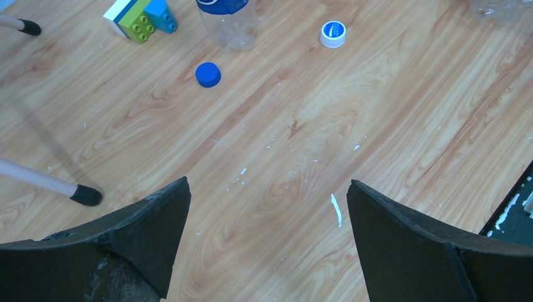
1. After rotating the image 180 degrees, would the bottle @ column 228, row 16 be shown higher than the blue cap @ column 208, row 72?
no
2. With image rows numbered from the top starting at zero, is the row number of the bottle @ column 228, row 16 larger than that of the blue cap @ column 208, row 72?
no
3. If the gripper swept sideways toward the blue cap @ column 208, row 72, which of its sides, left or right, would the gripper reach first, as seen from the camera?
right
